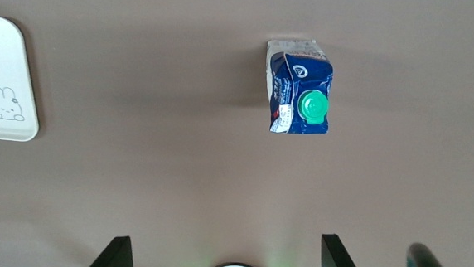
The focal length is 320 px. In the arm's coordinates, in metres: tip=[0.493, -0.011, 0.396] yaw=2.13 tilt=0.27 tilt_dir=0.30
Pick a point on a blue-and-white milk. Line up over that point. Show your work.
Blue-and-white milk: at (300, 89)
Going straight down, the gripper lands at: (255, 71)
Error right in the image ≈ 0.056 m
Error up in the image ≈ 0.023 m (measured parallel to the ground, though from here the point appears below the landing spot)
Image right, in the arm's axes = (cos(yaw), sin(yaw)) = (cos(2.13), sin(2.13)) = (-0.531, 0.848)
Image up, in the arm's axes = (-sin(yaw), cos(yaw)) = (-0.848, -0.531)
Move = error right * image right + error up * image up = 0.056 * (-0.531, 0.848) + 0.023 * (-0.848, -0.531) = (-0.049, 0.035) m
Target = tip + move = (0.493, -0.011) + (-0.049, 0.035) = (0.444, 0.024) m
Distance to move = sqrt((-0.049)^2 + 0.035^2) = 0.060 m
Lined up to begin with (within 0.02 m)? 0.060 >= 0.02, so no
